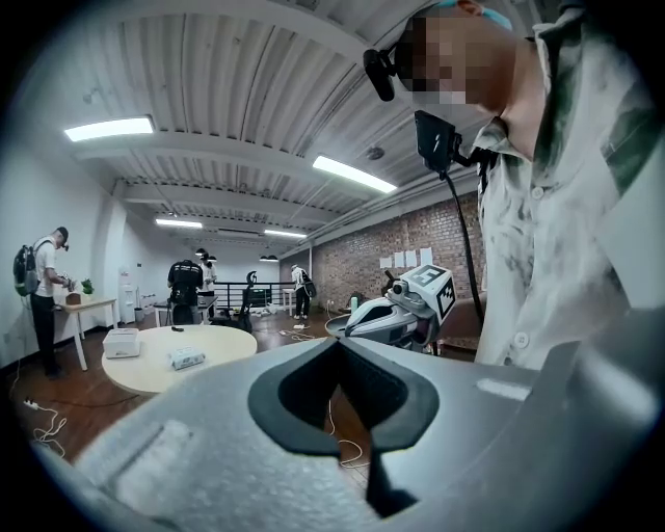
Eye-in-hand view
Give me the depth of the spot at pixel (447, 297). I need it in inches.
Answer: ~9.1 in
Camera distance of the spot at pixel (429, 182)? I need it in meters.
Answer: ~2.029 m
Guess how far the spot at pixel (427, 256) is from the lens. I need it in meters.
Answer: ~2.434 m
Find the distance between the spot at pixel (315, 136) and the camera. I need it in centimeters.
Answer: ~173.9 cm
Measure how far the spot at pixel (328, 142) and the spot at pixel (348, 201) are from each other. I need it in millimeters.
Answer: ~1874 mm
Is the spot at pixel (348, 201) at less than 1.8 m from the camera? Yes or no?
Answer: no
